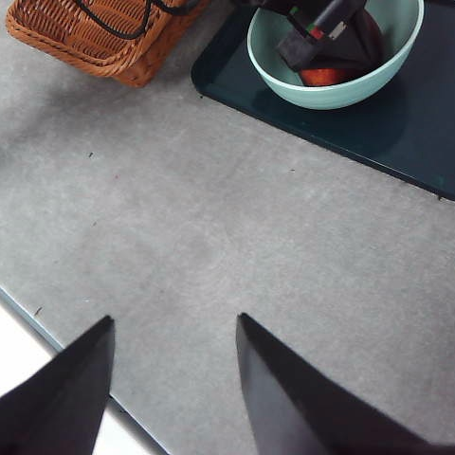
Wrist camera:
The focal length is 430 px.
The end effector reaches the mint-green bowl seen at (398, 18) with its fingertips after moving 16 centimeters right, 10 centimeters up and 24 centimeters forward.
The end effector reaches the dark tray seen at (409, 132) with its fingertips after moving 17 centimeters right, 2 centimeters up and 22 centimeters forward.
